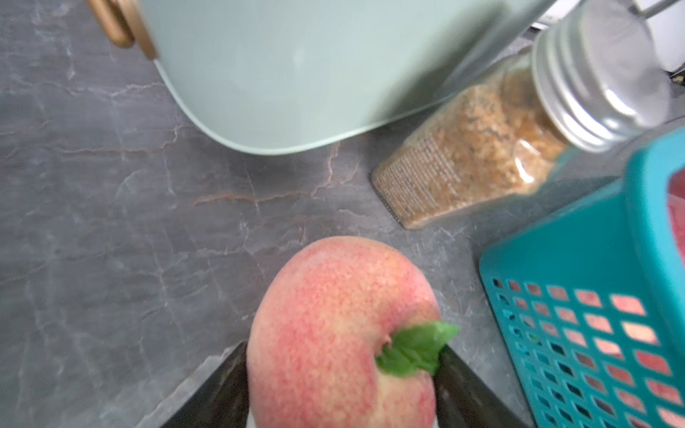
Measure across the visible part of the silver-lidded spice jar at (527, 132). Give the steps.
Real size: about 4.3 cm
Endpoints: (486, 71), (553, 169)
Size in pixels = sqrt((553 - 486)^2 + (169 - 71)^2) = 119 px
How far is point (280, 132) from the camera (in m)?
0.12
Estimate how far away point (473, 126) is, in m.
0.09
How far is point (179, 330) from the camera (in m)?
0.12
